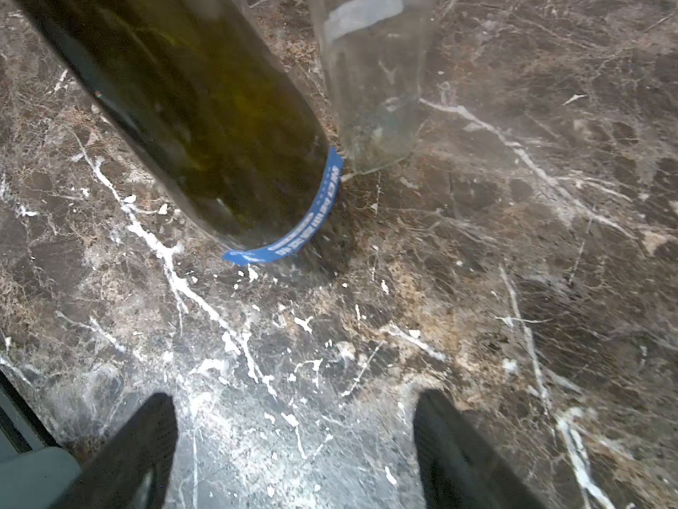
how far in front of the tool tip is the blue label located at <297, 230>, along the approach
Looks like 7.4 cm.
